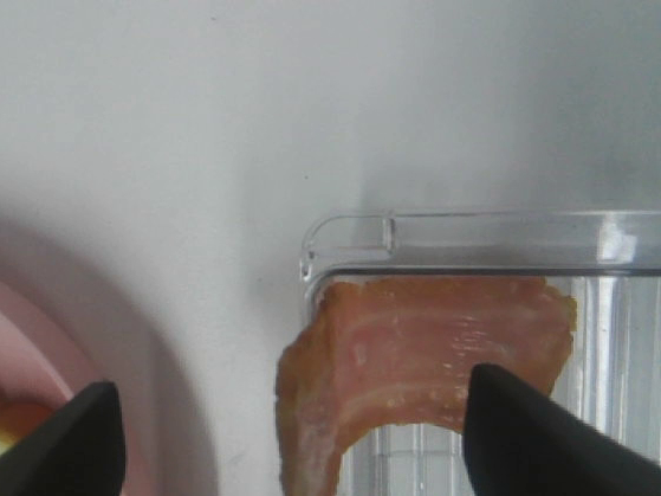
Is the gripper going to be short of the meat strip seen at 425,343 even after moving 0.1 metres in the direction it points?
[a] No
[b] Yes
a
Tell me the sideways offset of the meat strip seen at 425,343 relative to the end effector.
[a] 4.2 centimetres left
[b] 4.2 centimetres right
b
